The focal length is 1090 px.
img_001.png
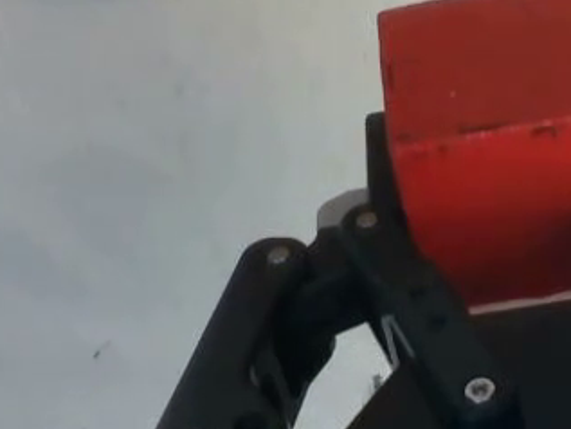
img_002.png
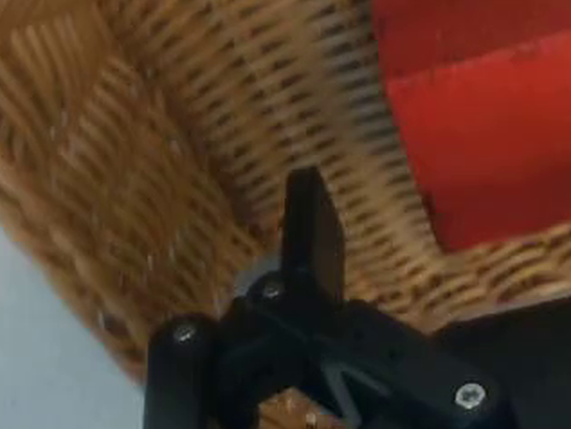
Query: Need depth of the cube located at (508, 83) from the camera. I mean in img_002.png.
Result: 22.4 cm
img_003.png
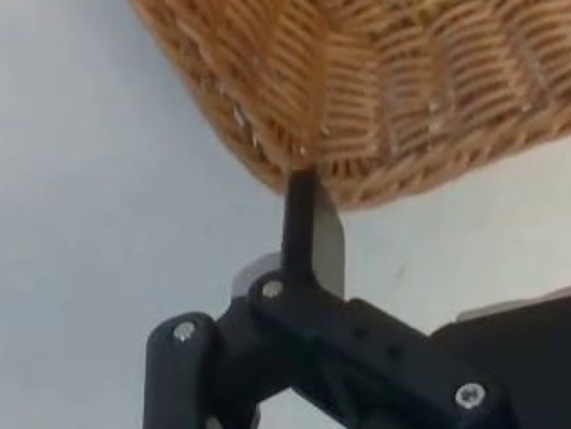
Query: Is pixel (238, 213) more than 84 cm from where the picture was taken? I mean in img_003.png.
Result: no
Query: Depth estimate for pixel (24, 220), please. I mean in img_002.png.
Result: 25.4 cm
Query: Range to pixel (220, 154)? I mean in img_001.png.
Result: 52.3 cm
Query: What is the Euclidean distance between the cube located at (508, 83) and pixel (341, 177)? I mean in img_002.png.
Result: 8.8 cm
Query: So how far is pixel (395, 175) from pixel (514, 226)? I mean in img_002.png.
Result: 6.4 cm
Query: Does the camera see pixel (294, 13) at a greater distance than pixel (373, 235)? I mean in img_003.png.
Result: no
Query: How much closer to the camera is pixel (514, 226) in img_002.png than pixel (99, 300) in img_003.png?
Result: 22.7 cm
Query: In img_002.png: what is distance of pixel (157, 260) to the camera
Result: 28.1 cm
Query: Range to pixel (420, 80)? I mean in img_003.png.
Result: 35.8 cm
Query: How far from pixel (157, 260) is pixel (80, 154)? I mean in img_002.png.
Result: 3.5 cm
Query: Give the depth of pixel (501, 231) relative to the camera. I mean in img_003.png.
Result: 44.0 cm
